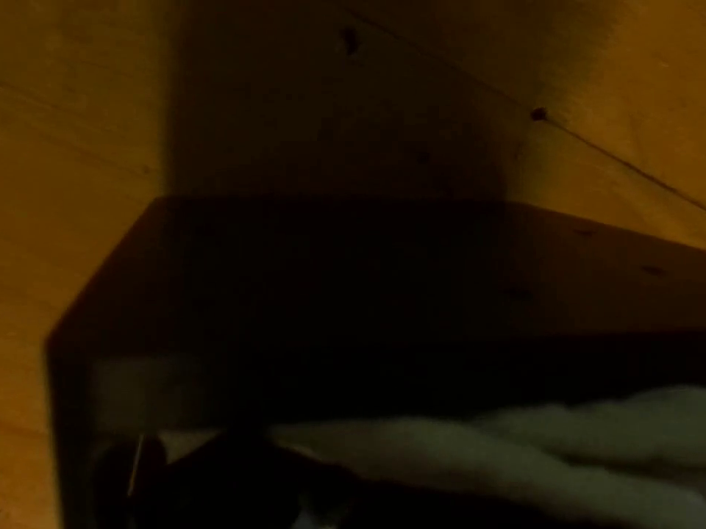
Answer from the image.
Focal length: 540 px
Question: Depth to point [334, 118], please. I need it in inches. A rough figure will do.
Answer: approximately 8 inches

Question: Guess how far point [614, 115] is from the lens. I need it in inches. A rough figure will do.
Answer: approximately 8 inches

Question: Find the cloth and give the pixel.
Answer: [597, 455]

